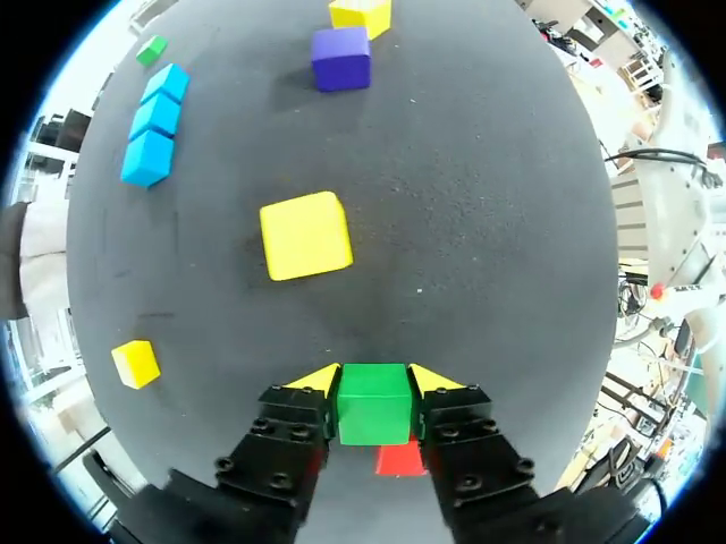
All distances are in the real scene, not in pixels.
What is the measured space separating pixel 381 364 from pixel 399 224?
0.07 metres

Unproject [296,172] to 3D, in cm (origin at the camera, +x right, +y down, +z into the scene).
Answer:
(-4.0, -5.4, 11.1)

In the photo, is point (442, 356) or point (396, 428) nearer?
point (396, 428)

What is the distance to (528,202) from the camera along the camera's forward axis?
113 mm

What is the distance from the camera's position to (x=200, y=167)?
0.11m

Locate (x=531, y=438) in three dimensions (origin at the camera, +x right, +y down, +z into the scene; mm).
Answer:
(126, 129, 127)

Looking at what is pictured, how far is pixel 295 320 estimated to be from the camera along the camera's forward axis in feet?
0.39

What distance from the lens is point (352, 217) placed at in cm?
11.4

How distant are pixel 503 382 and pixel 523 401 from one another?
0.03 metres

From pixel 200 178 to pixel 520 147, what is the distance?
0.651 feet

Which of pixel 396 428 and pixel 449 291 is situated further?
pixel 449 291

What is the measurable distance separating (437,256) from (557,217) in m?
0.09

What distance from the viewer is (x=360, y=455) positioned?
4.88 inches

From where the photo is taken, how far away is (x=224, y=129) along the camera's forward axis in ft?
0.35

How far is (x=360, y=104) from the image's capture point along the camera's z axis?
0.355 ft

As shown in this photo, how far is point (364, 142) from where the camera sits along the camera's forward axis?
11.0 centimetres

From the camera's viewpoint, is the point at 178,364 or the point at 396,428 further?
the point at 178,364

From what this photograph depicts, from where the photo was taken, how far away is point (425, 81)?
0.11 m

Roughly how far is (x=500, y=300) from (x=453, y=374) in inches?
1.91

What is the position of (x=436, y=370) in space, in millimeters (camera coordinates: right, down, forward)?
(34, 51, 120)

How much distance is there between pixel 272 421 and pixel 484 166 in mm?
153
